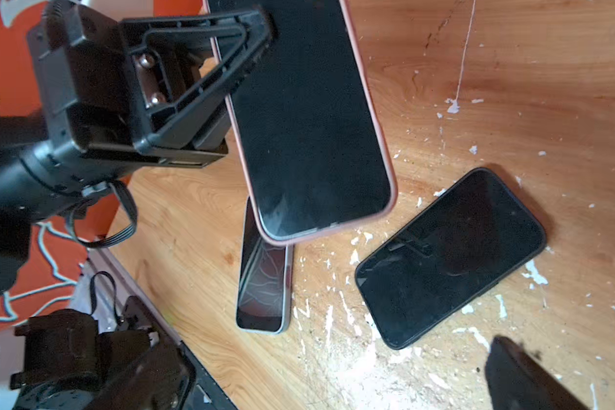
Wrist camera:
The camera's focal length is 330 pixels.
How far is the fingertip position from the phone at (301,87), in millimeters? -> Approximately 114 millimeters
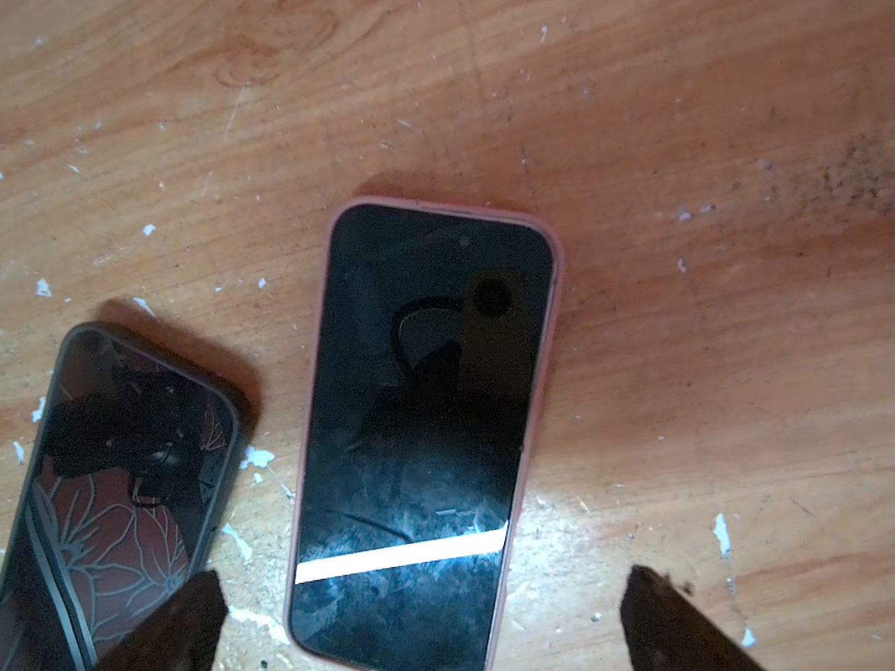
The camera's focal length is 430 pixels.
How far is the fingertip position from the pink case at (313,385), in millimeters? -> Approximately 72 millimeters
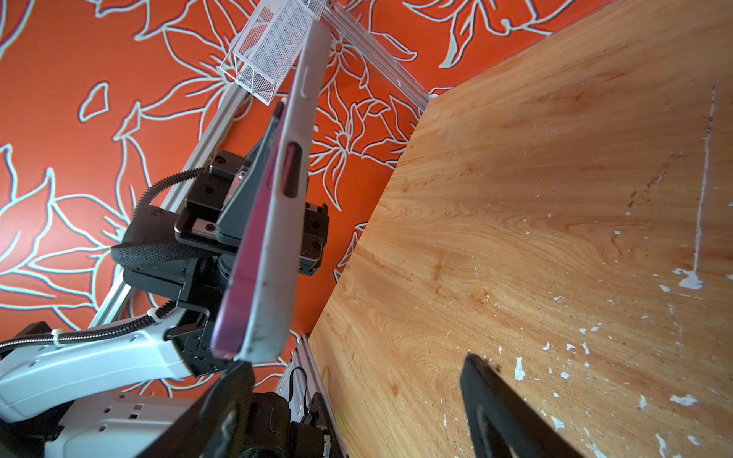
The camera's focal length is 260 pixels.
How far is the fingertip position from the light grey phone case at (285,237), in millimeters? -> Approximately 55 millimeters
